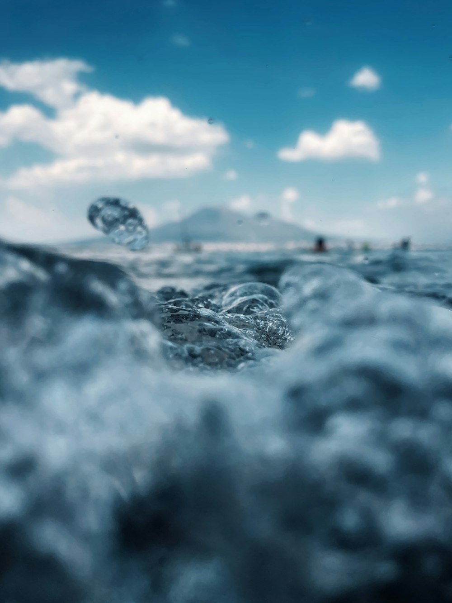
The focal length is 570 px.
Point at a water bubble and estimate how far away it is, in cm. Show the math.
Location: (119, 222)
Opposite edges: (91, 203), (148, 243)
Span in pixels = √((148 - 91)² + (243 - 203)²) = 70 px
Physical span ≈ 2.9 cm
Depth = focal length · physical span / span in pixels = 570 · 2.9 / 70 = 23.6 cm
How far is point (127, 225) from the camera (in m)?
0.24
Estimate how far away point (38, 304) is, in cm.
9.8
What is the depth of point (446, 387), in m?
0.09
